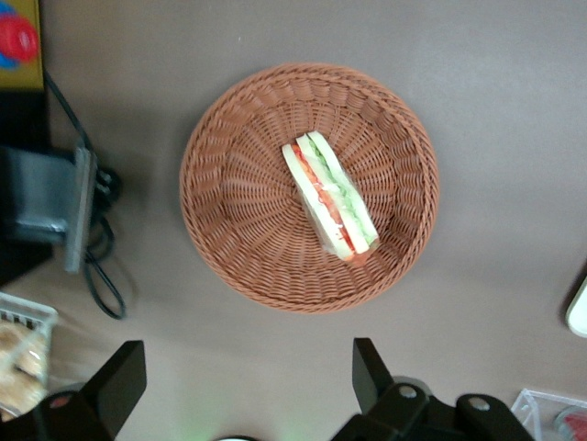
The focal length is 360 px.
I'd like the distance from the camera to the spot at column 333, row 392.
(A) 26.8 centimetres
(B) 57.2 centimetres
(B)
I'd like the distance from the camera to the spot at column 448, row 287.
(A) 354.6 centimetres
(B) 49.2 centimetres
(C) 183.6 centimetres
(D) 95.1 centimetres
(B)
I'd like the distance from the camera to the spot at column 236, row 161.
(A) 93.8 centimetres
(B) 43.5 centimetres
(B)
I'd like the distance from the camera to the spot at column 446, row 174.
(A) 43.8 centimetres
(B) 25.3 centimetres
(A)
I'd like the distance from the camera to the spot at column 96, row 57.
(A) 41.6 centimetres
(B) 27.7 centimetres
(A)
